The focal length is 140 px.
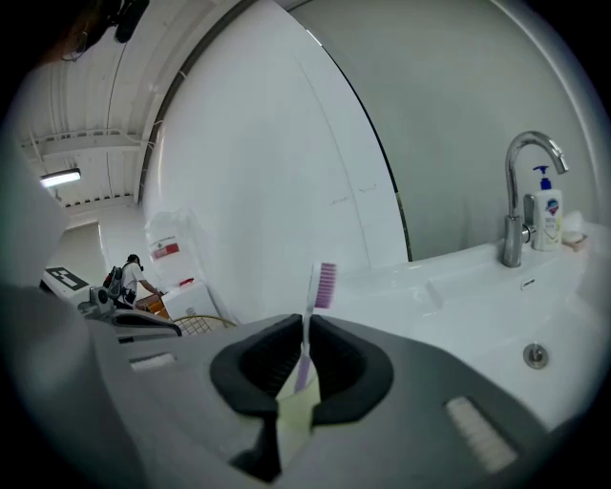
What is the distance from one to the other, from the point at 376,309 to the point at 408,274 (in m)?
0.11

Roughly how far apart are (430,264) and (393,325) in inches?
6.71

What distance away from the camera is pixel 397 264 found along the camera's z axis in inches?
12.39

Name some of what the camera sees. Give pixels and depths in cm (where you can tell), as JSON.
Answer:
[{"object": "toothbrush", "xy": [311, 294], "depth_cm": 10.3}, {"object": "small soap bottle", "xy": [546, 205]}]

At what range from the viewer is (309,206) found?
15.07 inches

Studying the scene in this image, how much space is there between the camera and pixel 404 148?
1.149 ft

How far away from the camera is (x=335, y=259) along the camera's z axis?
1.262ft

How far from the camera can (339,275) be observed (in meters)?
0.38

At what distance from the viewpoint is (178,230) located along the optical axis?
0.73 m

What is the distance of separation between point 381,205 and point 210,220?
72.1 centimetres

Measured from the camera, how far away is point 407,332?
0.629 feet

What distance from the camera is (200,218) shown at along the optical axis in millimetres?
671

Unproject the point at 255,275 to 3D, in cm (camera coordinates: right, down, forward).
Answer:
(-21.0, 12.4, 55.3)

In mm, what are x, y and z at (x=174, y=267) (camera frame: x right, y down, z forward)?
(-823, 144, 696)

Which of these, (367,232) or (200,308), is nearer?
(367,232)

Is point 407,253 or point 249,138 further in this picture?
point 249,138

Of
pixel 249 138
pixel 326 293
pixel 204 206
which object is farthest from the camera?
pixel 204 206

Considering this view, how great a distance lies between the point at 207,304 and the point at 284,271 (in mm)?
703
